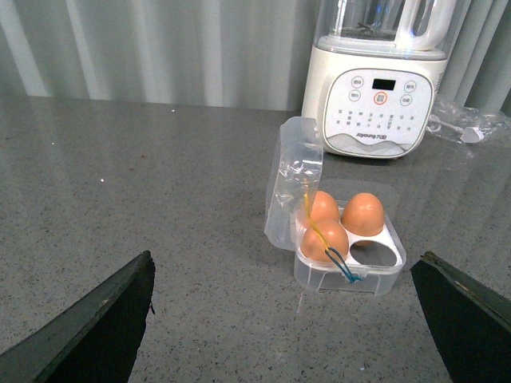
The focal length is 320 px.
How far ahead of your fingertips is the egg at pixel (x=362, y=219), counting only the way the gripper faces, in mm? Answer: Still 180mm.
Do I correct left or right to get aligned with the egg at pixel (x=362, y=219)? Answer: Right, as far as I can tell.
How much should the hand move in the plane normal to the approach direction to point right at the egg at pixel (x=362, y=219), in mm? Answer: Move the gripper 96mm to the right and 105mm down.
